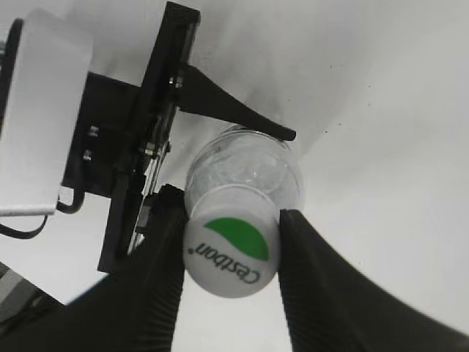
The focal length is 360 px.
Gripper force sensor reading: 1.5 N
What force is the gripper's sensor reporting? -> 1.5 N
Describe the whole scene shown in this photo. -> A clear bottle with a white printed cap is seen from its top end, against a pale, plain surface. Black mechanical parts with a pointed finger reach in from the left beside a white casing. Two dark, blurry gripper fingers come up from the bottom edge.
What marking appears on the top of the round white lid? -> A green shape and the word "Cestbon"
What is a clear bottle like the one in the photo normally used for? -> It is normally used to hold a drink such as water.
